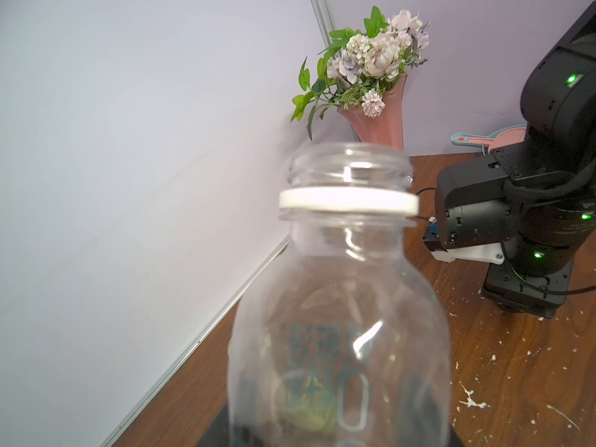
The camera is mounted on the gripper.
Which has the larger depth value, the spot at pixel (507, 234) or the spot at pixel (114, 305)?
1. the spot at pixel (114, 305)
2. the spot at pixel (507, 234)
1. the spot at pixel (114, 305)
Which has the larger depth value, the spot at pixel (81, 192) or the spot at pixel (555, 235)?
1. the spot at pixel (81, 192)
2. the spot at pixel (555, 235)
1. the spot at pixel (81, 192)
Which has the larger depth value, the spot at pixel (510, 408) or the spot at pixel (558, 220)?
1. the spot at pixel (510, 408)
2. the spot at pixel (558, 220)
1. the spot at pixel (510, 408)
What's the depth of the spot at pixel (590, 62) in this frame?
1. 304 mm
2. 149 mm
2. 149 mm
